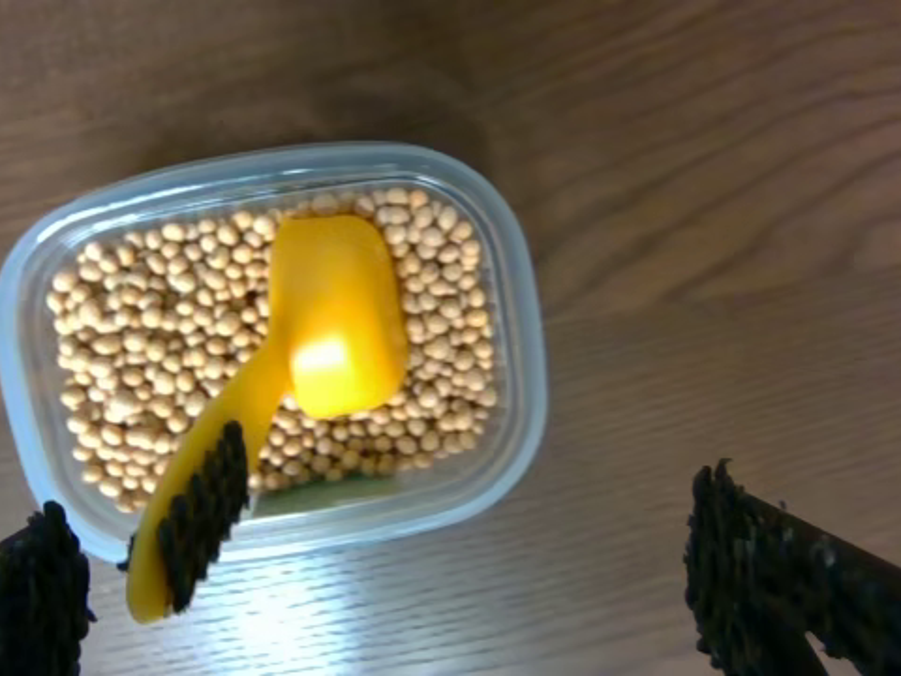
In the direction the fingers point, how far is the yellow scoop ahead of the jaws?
About 82 millimeters

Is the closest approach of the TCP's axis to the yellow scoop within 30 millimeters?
Yes

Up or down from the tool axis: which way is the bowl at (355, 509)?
Down

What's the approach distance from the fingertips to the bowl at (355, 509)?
About 76 millimeters

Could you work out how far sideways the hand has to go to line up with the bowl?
4 millimeters to the left

